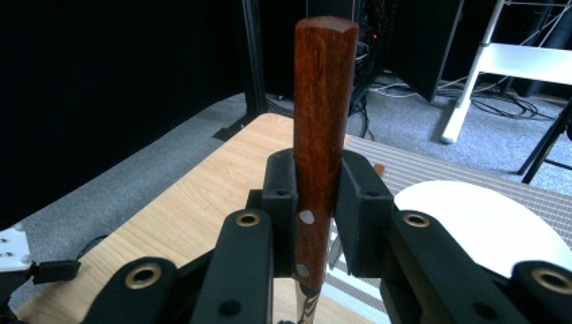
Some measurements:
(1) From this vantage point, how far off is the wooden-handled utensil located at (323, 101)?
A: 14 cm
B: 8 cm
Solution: B
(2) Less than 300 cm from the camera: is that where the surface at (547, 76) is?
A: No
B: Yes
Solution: B
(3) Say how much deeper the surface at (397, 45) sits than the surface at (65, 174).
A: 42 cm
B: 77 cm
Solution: B
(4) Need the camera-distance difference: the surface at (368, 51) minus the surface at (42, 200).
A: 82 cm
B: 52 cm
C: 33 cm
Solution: A
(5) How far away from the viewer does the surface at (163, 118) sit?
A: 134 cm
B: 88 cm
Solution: A
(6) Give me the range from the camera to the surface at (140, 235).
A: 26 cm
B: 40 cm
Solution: B
